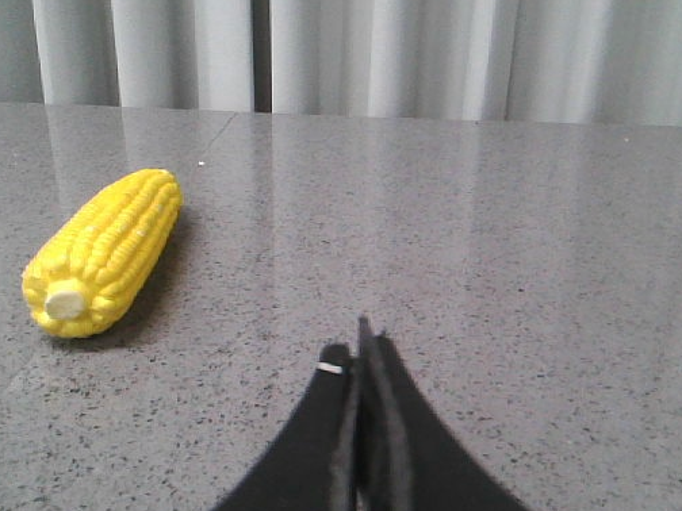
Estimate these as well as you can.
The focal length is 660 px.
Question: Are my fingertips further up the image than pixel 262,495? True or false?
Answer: True.

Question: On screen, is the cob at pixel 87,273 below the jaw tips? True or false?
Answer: False.

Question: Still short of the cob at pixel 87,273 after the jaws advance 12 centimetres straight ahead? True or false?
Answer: True.

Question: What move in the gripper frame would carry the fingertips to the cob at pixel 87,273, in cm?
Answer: It's 11.8 centimetres left, 5.8 centimetres down and 16.5 centimetres forward.

